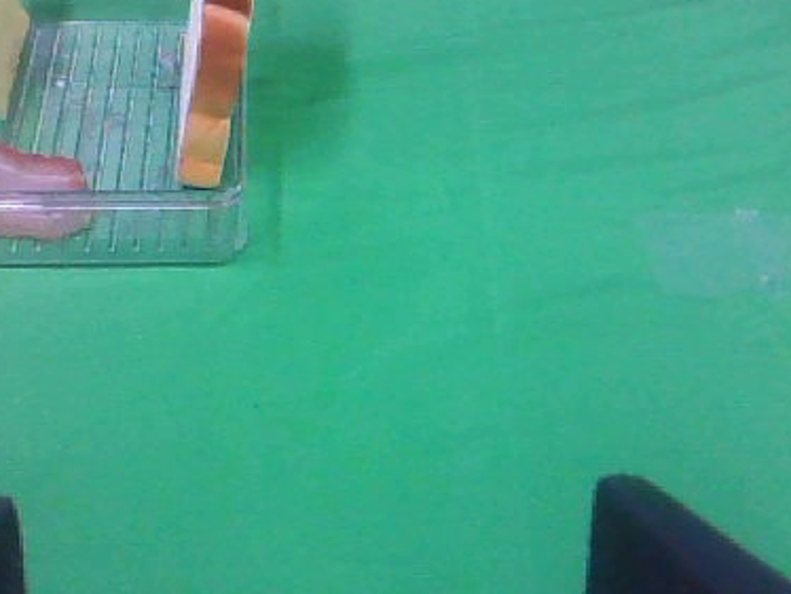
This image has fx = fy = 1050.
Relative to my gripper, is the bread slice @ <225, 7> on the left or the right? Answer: left
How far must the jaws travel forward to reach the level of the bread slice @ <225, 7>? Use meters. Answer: approx. 0.333 meters
